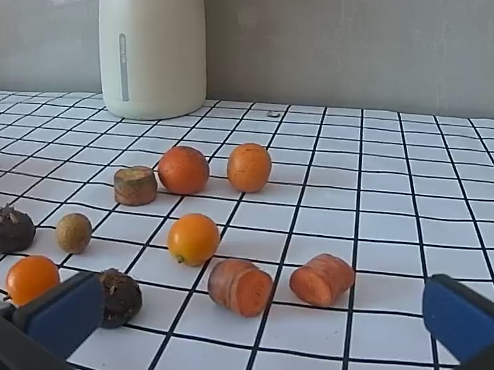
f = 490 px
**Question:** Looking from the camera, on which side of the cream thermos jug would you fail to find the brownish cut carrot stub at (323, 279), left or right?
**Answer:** left

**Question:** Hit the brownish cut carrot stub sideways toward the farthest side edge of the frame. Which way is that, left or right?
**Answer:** left

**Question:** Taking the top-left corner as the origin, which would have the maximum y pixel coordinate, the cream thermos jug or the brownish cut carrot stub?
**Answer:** the brownish cut carrot stub

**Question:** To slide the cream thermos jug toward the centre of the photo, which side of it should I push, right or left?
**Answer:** left

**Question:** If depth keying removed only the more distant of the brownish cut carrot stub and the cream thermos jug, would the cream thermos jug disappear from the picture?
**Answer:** yes

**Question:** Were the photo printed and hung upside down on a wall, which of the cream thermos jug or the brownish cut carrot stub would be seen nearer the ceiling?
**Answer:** the brownish cut carrot stub

